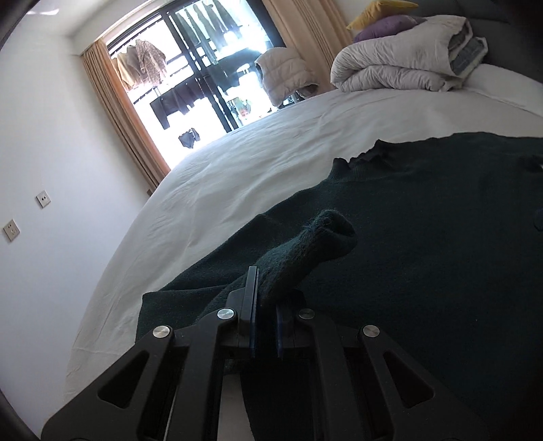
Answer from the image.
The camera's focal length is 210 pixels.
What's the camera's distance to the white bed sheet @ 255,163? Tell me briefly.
0.564 m, roughly.

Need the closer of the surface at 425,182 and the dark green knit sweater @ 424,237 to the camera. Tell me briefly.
Pretty sure it's the dark green knit sweater @ 424,237.

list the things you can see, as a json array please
["dark garment", "black gripper", "bed", "white sheet", "folded quilt", "yellow pillow", "purple pillow", "curtains", "window", "hanging clothes", "wall sockets"]

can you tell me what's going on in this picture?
a black gripper is holding part of a dark garment that's spread out on a white bed, with folded bedding behind it and laundry hanging outside the window.

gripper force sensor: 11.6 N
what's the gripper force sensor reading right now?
the gripper force sensor reads 11.6 N.

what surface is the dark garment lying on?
a bed with a white sheet

